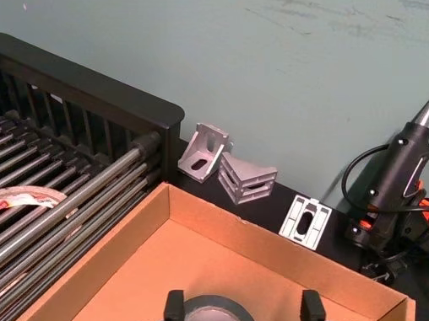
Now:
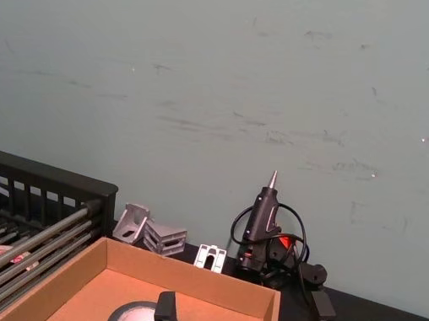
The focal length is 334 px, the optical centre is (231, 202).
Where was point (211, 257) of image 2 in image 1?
[309, 214]
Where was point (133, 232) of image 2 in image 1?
[206, 162]
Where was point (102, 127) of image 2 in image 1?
[165, 7]
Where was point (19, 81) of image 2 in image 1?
out of view
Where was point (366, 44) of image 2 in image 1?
out of view
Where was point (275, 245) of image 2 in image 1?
[413, 219]
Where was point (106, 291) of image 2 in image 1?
[168, 255]
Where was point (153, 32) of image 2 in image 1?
out of view
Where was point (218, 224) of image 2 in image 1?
[321, 163]
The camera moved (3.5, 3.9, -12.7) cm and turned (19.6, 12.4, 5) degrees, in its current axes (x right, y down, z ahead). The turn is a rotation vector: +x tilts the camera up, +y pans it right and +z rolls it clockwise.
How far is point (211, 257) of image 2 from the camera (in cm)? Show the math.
Match in image 1: (309, 214)
Lens distortion: small
Without the rotation = (309, 214) rotated by (-19.6, -12.4, -5) degrees = (244, 329)
Shift in y = 329 - 257 = 72 px
Pixels from centre = 329 - 202 = 127 px
Depth = (focal length × move down - pixels from centre × move ahead) / shift = (334 × 3.9 - 127 × (-12.7)) / 72 = (1302.6 - (-1612.9)) / 72 = 2915.5 / 72 = 40.5 cm
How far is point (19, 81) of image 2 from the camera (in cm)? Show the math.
Match in image 1: out of view, so can't triangulate
Depth by eye ≈ 46.4 cm
